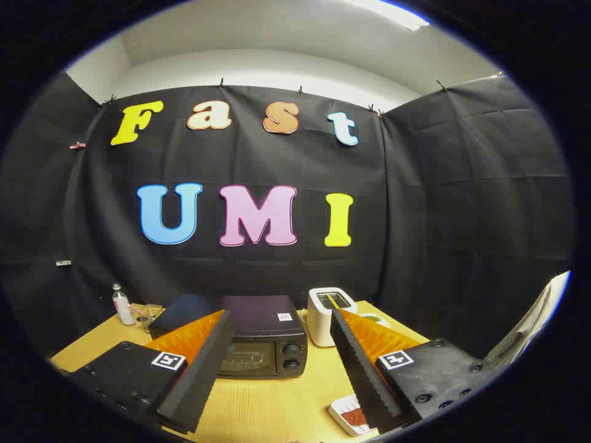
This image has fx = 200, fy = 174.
From the viewpoint of this photo, the spot at (253, 119) is thirty-six inches away.
The spot at (140, 339) appears at a camera distance of fifteen inches.
Relative to the camera, the spot at (294, 255) sits at a depth of thirty-seven inches.
The real-world distance between the spot at (388, 285) and the spot at (133, 122) is approximately seventy-two inches.
The spot at (388, 285) has a depth from the camera of forty-two inches.
